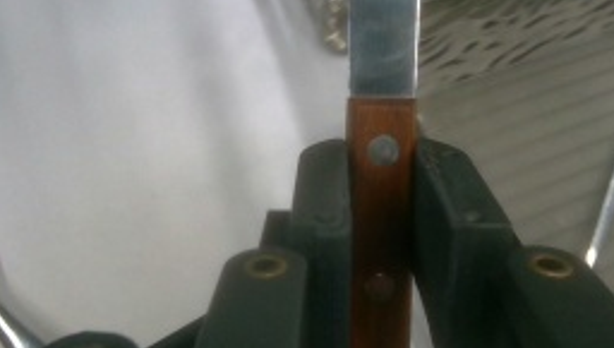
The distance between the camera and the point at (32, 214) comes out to 0.221 m.
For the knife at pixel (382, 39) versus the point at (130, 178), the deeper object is the point at (130, 178).
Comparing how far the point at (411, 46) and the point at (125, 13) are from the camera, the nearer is the point at (411, 46).
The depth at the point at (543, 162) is 0.229 m.
